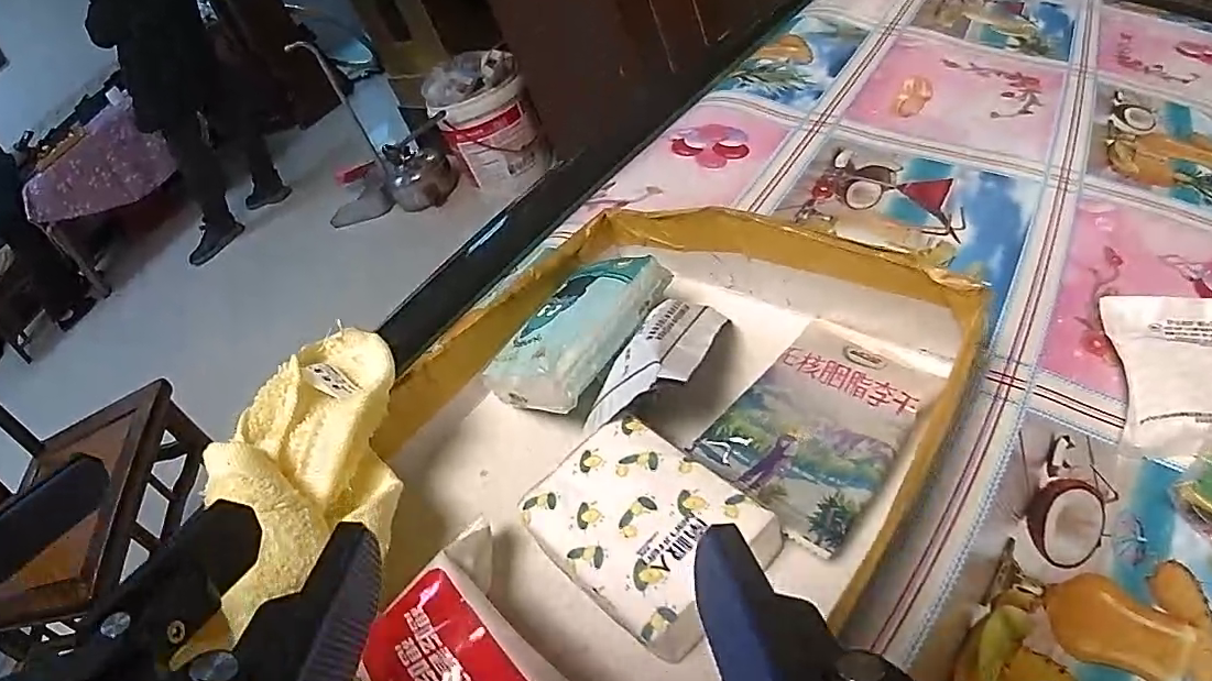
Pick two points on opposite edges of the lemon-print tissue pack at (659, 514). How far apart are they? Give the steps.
Actual size ≈ 5.4 cm
Opposite edges: (588, 596), (703, 465)
Size in pixels = √((703 - 588)² + (596 - 465)²) = 174 px
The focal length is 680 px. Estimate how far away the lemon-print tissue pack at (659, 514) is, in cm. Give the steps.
Depth = focal length · actual size / size in pixels = 680 · 5.4 / 174 = 21.1 cm
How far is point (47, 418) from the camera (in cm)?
230.7
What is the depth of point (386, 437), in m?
0.271
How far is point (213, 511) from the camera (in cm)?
13.6
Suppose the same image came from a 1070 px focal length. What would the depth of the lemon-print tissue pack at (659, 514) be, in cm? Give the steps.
Depth = focal length · actual size / size in pixels = 1070 · 5.4 / 174 = 33.2 cm
